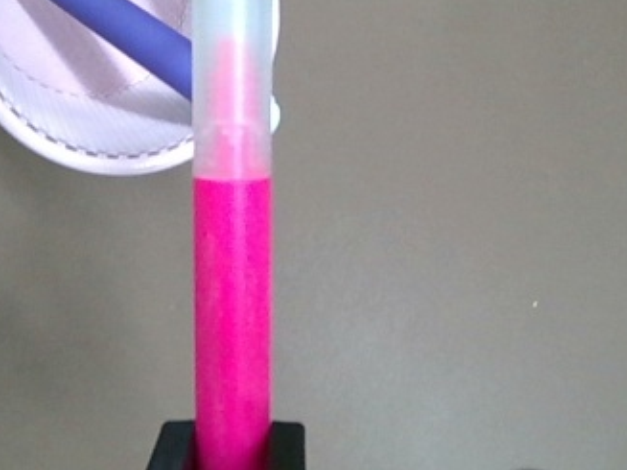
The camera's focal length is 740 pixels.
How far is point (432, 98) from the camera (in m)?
0.37
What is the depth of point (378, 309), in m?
0.39
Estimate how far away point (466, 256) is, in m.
0.40
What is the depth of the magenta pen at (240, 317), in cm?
14.8
